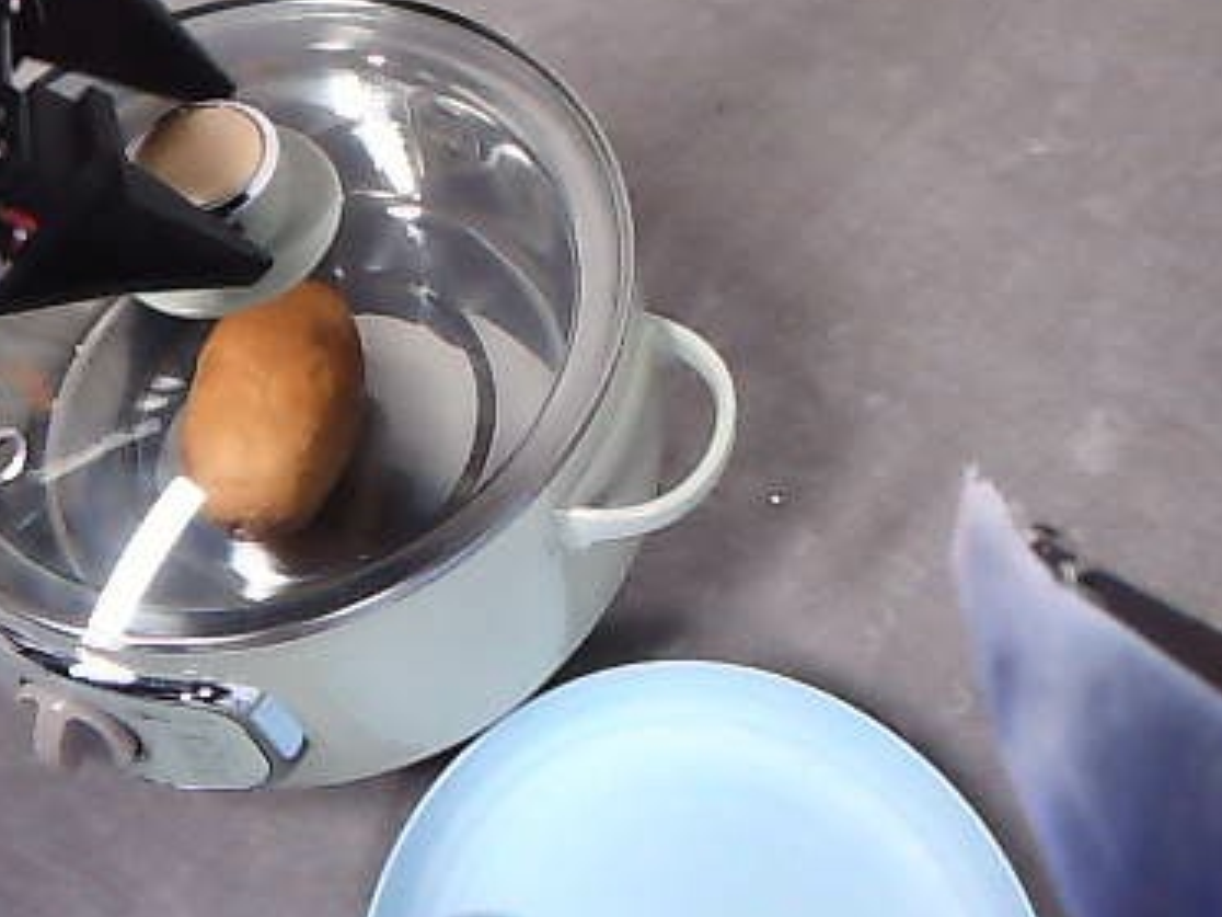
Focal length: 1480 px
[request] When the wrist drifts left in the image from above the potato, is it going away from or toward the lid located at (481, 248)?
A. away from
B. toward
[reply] A.
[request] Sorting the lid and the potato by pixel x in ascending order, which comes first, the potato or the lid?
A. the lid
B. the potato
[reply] B.
